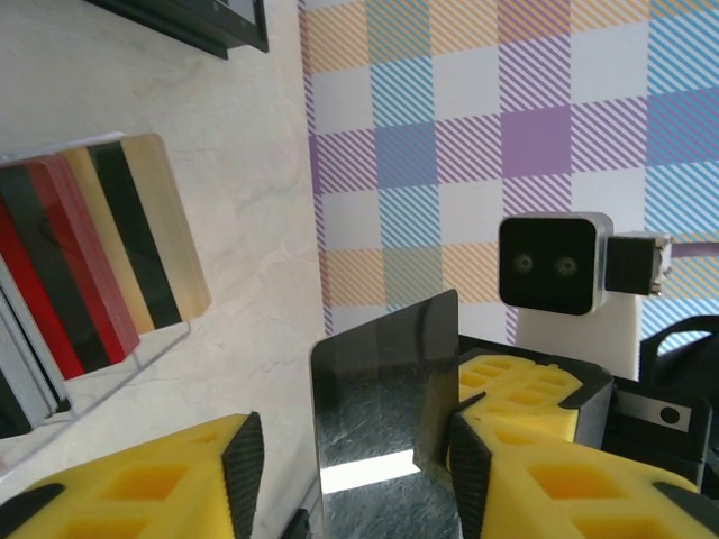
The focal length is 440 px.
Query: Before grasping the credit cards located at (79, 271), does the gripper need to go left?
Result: yes
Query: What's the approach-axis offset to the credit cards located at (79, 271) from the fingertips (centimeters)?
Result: 8.4
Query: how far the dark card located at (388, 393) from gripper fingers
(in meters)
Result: 0.013
